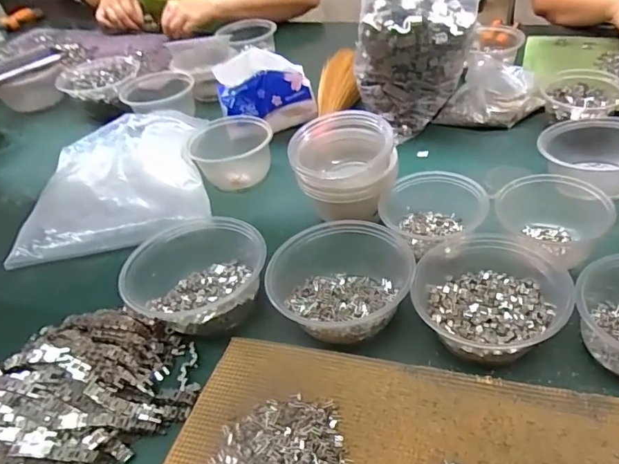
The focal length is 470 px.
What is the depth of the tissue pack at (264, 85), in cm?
72.2
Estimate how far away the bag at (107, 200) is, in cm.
64.6
